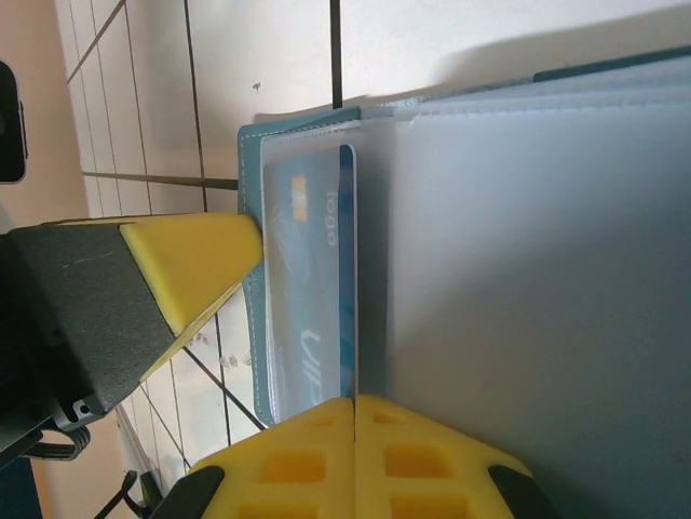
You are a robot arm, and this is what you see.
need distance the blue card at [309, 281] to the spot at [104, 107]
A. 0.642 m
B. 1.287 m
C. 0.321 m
C

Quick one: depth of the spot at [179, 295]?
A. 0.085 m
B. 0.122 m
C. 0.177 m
B

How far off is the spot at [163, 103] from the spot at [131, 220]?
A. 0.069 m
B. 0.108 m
B

